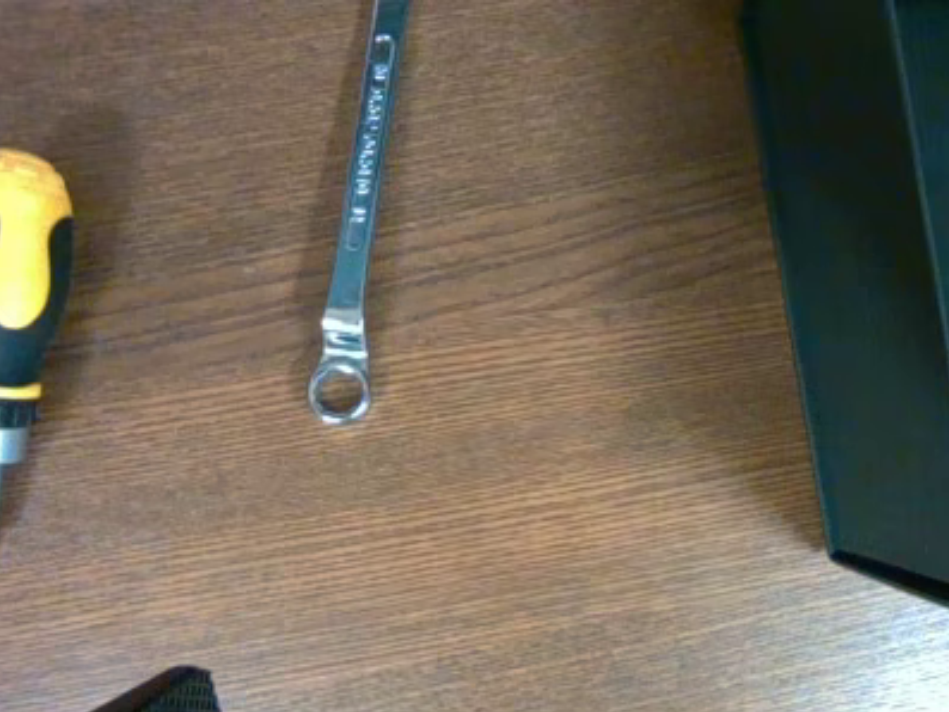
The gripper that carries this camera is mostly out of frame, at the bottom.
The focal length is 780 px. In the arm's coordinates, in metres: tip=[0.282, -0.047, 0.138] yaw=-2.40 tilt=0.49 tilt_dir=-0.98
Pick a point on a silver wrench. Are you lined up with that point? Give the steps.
Silver wrench: pixel (343, 326)
Where the gripper would land: (549, 553)
Gap right in the picture ~ -0.061 m
Gap up in the picture ~ 0.068 m
Picture right, in the arm's axes = (cos(yaw), sin(yaw)) = (cos(-2.40), sin(-2.40)) = (-0.737, -0.675)
Picture up, in the arm's axes = (-sin(yaw), cos(yaw)) = (0.675, -0.737)
Move = gap right * picture right + gap up * picture up = -0.061 * (-0.737, -0.675) + 0.068 * (0.675, -0.737) = (0.091, -0.009) m
Goal = tip + move = (0.282, -0.047) + (0.091, -0.009) = (0.373, -0.056) m
Distance to move = sqrt(0.091**2 + (-0.009)**2) = 0.091 m
Lined up (within 0.02 m)? 0.091 >= 0.02, so no
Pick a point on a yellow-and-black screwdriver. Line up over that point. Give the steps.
Yellow-and-black screwdriver: pixel (8, 225)
Where the gripper would land: (549, 553)
Gap right in the picture ~ -0.144 m
Gap up in the picture ~ 0.090 m
Picture right, in the arm's axes = (cos(yaw), sin(yaw)) = (cos(-2.40), sin(-2.40)) = (-0.737, -0.675)
Picture up, in the arm's axes = (-sin(yaw), cos(yaw)) = (0.675, -0.737)
Move = gap right * picture right + gap up * picture up = -0.144 * (-0.737, -0.675) + 0.090 * (0.675, -0.737) = (0.167, 0.031) m
Goal = tip + move = (0.282, -0.047) + (0.167, 0.031) = (0.449, -0.016) m
Distance to move = sqrt(0.167**2 + 0.031**2) = 0.170 m
Lined up already (within 0.02 m)? 0.170 >= 0.02, so no
